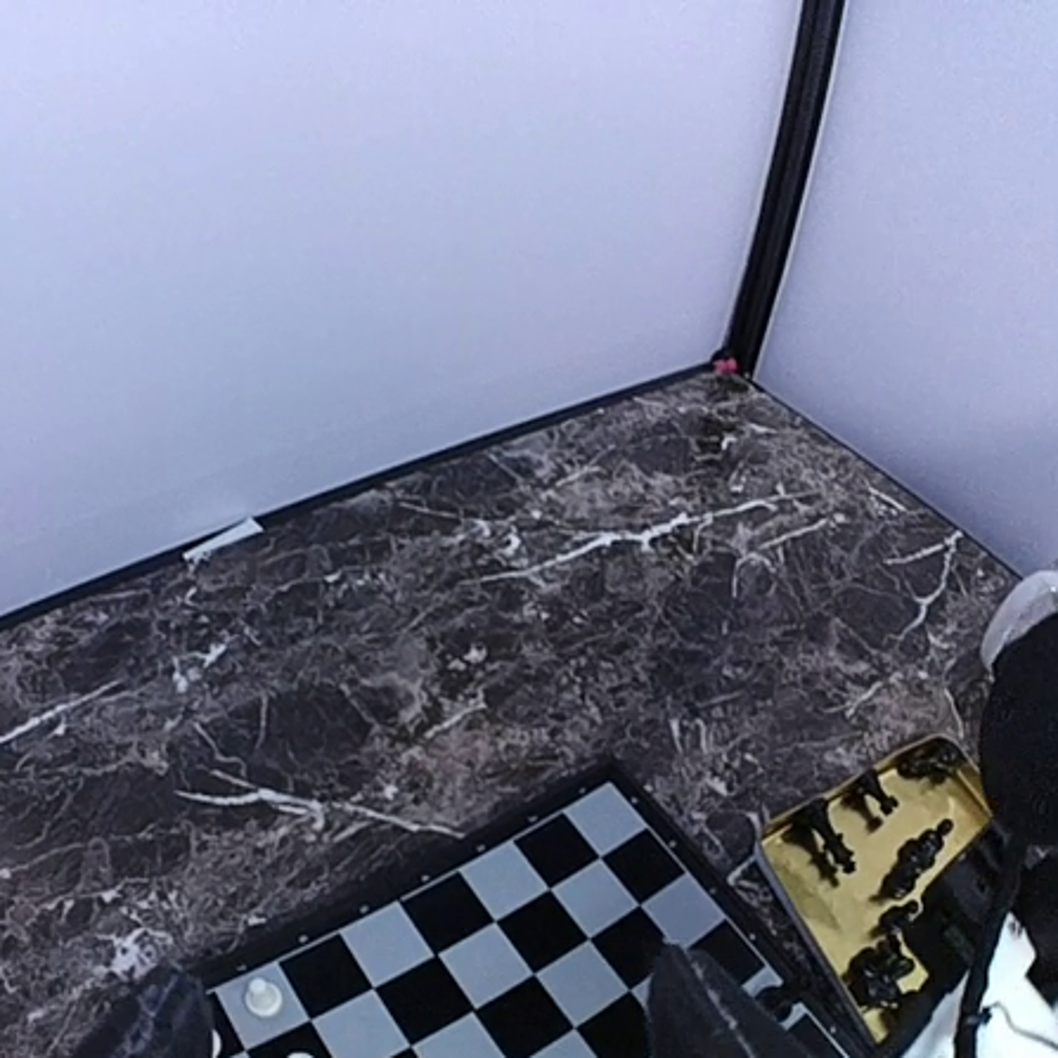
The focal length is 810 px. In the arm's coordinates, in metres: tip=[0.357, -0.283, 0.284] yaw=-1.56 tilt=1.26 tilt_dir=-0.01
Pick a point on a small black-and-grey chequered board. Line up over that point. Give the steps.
Small black-and-grey chequered board: pixel (462, 1007)
Spot straight below the gripper: below the picture
Error right in the picture ~ 0.031 m
Error up in the picture ~ 0.079 m
Picture right, in the arm's axes = (cos(yaw), sin(yaw)) = (cos(-1.56), sin(-1.56)) = (0.011, -1.000)
Picture up, in the arm's axes = (-sin(yaw), cos(yaw)) = (1.000, 0.011)
Move = error right * picture right + error up * picture up = 0.031 * (0.011, -1.000) + 0.079 * (1.000, 0.011) = (0.079, -0.030) m
Target = tip + move = (0.357, -0.283) + (0.079, -0.030) = (0.436, -0.313) m
Distance to move = sqrt(0.079**2 + (-0.030)**2) = 0.085 m
Already lined up (within 0.02 m)? 0.085 >= 0.02, so no
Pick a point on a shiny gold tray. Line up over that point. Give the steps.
Shiny gold tray: pixel (836, 912)
Spot straight below the gripper: below the picture
Error right in the picture ~ 0.234 m
Error up in the picture ~ 0.117 m
Picture right, in the arm's axes = (cos(yaw), sin(yaw)) = (cos(-1.56), sin(-1.56)) = (0.011, -1.000)
Picture up, in the arm's axes = (-sin(yaw), cos(yaw)) = (1.000, 0.011)
Move = error right * picture right + error up * picture up = 0.234 * (0.011, -1.000) + 0.117 * (1.000, 0.011) = (0.120, -0.233) m
Target = tip + move = (0.357, -0.283) + (0.120, -0.233) = (0.477, -0.516) m
Distance to move = sqrt(0.120**2 + (-0.233)**2) = 0.262 m
Already lined up (within 0.02 m)? 0.262 >= 0.02, so no
